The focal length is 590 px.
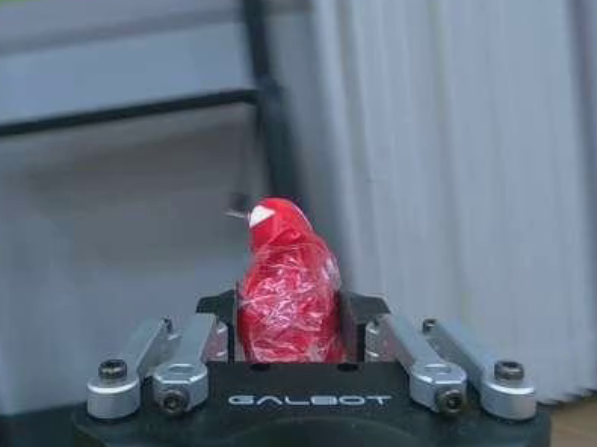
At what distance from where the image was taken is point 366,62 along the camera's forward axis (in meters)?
0.859

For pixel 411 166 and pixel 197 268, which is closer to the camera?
pixel 411 166

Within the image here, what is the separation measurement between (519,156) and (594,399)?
1.457 feet

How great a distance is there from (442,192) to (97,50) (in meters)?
0.604

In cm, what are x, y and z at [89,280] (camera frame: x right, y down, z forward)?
(-37.0, 10.0, 103.9)

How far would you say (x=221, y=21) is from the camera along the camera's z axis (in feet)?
3.160

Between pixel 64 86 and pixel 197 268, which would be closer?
pixel 64 86

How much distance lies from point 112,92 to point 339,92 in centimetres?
38.7

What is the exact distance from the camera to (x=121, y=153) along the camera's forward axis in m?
0.993

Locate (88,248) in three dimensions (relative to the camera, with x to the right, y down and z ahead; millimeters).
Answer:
(-369, 43, 1026)

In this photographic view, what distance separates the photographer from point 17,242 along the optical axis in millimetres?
1009

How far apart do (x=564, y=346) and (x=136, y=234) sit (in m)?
0.729

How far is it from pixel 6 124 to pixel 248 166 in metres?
0.434

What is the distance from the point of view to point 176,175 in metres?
1.014

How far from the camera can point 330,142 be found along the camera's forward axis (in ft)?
2.975

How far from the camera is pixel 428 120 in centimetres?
89.2

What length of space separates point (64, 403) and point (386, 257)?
61.8 centimetres

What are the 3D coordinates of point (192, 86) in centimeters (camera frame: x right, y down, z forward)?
(-17.9, -23.2, 98.2)

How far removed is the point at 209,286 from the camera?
106.2 cm

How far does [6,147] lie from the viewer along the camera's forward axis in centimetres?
96.4

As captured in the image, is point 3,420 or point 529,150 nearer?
point 529,150
